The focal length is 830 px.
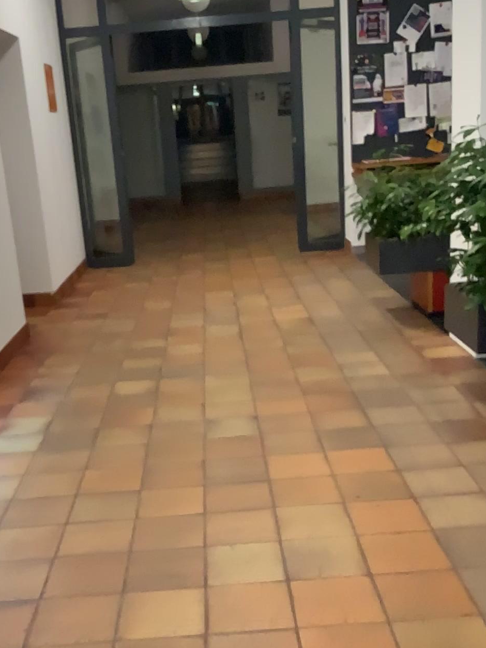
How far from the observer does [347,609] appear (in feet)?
7.55

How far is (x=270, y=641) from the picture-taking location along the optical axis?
2186mm

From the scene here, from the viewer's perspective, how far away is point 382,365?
177 inches

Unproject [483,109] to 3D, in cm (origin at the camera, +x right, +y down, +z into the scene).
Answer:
(122, -108, 431)

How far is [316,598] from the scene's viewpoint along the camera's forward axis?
237cm

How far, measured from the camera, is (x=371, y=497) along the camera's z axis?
298 cm

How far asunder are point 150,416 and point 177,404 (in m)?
0.19

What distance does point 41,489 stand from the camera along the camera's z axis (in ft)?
10.5

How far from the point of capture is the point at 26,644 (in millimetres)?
2216

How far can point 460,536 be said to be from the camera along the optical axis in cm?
266

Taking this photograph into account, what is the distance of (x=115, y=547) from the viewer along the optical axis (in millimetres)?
2722

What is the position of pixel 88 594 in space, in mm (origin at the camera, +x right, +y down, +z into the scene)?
(-466, 814, 2450)

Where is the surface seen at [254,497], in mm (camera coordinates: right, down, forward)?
(44, 641, 3042)
